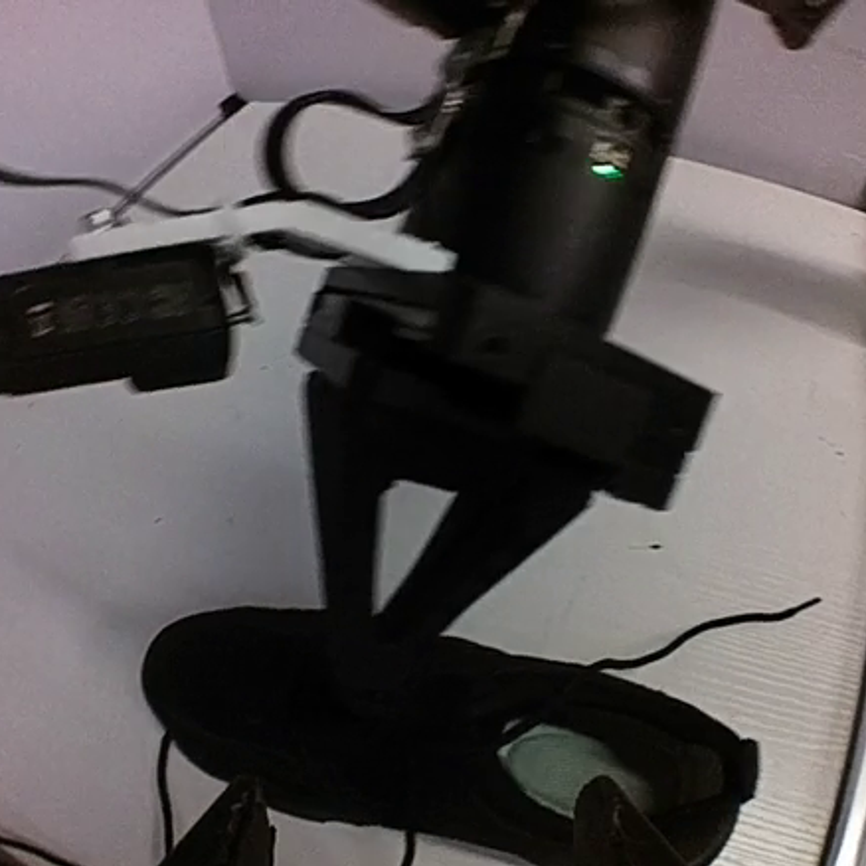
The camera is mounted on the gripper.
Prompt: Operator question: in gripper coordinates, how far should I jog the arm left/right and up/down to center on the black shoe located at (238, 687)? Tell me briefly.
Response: Move the gripper 8.3 centimeters left and 11.5 centimeters down.

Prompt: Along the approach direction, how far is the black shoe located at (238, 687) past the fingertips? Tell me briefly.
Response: 13.9 centimeters.

